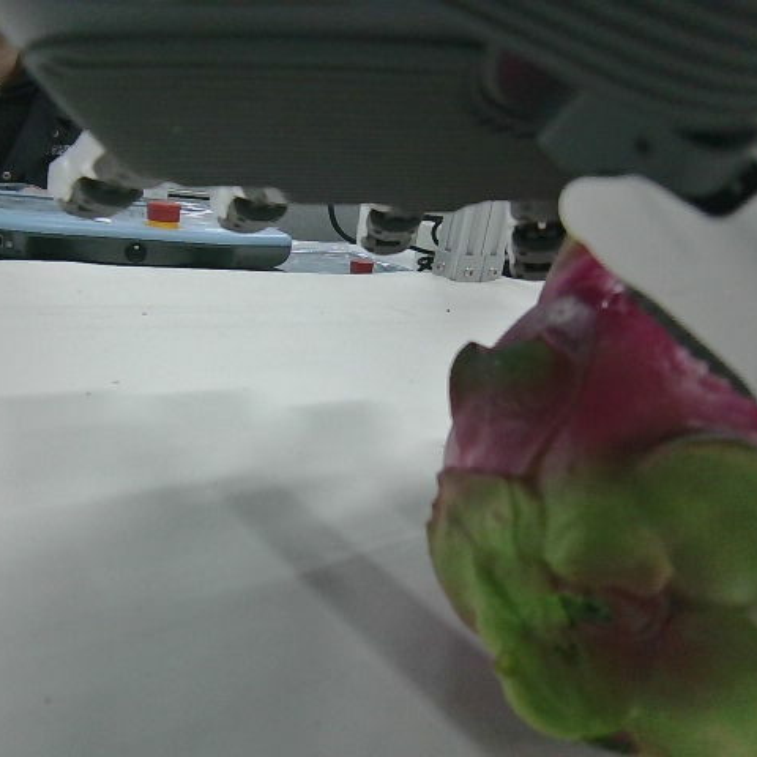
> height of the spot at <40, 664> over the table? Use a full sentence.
Measured up from the table, the spot at <40, 664> is at 0.0 centimetres.
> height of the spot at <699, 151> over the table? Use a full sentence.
Measured up from the table, the spot at <699, 151> is at 11.4 centimetres.
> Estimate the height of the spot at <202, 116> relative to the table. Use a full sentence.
Measured up from the table, the spot at <202, 116> is at 11.0 centimetres.
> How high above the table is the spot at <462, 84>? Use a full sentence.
Relative to the table, the height of the spot at <462, 84> is 11.8 centimetres.
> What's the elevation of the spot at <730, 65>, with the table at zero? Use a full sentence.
The spot at <730, 65> is 12.1 centimetres above the table.
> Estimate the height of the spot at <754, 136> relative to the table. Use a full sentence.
Relative to the table, the height of the spot at <754, 136> is 11.6 centimetres.
